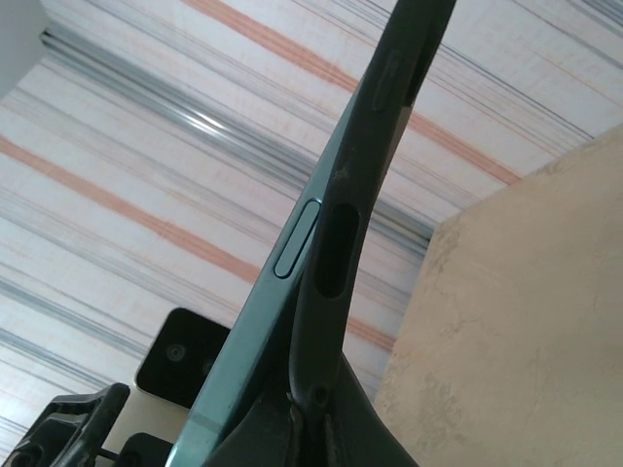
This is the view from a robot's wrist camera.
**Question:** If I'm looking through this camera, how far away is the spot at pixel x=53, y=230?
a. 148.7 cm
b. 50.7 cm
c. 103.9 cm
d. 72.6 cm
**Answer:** d

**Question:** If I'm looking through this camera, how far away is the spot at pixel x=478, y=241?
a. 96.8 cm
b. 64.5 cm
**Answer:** b

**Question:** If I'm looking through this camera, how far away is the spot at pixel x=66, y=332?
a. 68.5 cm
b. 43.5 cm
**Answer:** a

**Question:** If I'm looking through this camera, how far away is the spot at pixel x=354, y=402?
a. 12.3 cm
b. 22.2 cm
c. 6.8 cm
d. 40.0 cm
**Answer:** c

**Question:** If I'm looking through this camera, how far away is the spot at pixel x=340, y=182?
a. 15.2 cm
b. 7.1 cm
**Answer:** b

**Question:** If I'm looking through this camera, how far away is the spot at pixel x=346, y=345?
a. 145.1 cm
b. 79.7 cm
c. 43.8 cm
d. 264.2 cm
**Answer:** b

